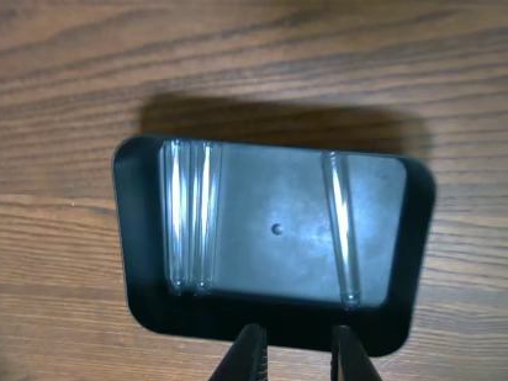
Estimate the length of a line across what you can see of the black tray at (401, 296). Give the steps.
Actual size ≈ 18.5 cm
Edge pixels: (120, 228), (420, 260)
Apparent size = √((420 − 120)² + (260 − 228)²) = 302 px
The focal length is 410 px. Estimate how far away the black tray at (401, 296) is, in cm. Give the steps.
Depth = focal length × actual size / apparent size = 410 × 18.5 / 302 = 25.1 cm
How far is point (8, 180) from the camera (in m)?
0.28
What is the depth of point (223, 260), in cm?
28.9
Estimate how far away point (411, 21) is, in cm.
22.9
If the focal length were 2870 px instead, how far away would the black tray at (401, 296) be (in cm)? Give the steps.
Depth = focal length × actual size / apparent size = 2870 × 18.5 / 302 = 175.8 cm
